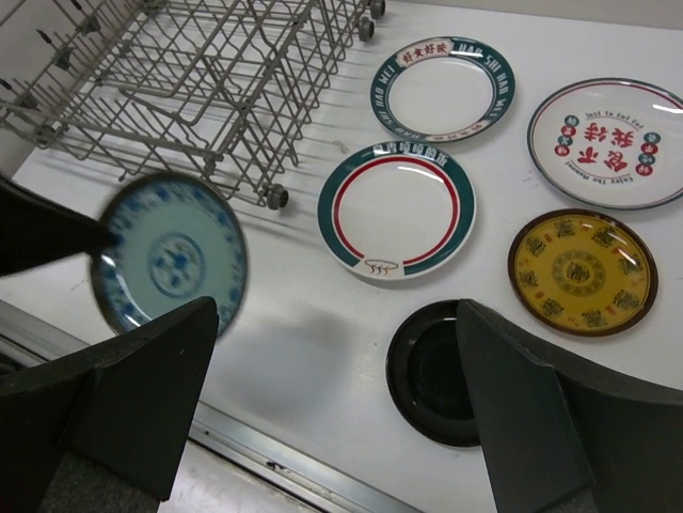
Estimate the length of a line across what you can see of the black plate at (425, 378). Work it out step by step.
True size ≈ 13.6 cm
Opposite edges: (417, 311), (438, 442)
Apparent size = √((438 − 417)² + (442 − 311)²) = 133 px
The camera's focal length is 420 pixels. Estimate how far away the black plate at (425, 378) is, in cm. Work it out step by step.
Depth = focal length × true size ÷ apparent size = 420 × 13.6 ÷ 133 = 42.9 cm
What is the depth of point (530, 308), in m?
0.455
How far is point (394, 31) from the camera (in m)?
0.677
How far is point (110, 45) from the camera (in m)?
0.757
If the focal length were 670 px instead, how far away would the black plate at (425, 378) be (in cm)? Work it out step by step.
Depth = focal length × true size ÷ apparent size = 670 × 13.6 ÷ 133 = 68.5 cm
